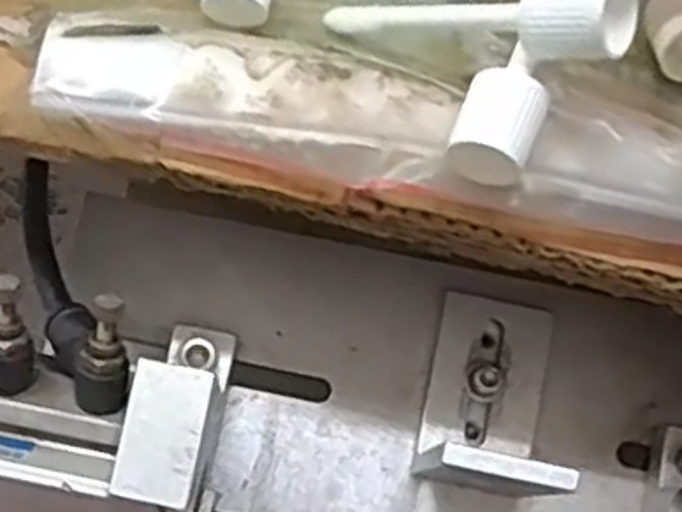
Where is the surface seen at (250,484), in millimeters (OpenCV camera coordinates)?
(-29, 73, 317)

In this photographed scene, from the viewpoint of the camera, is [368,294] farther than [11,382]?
Yes

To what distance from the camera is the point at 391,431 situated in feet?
1.06

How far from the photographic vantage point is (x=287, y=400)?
0.33 meters

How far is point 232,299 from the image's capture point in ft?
1.09

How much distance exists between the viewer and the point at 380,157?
9.69 inches

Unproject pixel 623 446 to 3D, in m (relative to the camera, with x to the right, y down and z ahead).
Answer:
(0.090, 0.061, 0.328)

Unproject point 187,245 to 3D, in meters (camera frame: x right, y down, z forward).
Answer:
(-0.051, -0.003, 0.337)

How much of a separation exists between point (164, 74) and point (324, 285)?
4.13 inches

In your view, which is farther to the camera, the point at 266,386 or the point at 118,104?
the point at 266,386

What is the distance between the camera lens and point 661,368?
0.34 metres

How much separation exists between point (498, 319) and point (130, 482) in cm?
13.7

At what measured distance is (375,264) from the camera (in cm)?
34.0

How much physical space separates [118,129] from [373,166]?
0.07 m

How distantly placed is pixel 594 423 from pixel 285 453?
101 millimetres

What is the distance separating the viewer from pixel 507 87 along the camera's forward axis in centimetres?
23.9

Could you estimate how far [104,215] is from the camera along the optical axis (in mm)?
338

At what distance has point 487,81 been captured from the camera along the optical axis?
0.789 ft

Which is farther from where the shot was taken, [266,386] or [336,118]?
[266,386]

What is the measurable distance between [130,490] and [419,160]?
107mm

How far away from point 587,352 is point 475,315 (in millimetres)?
40
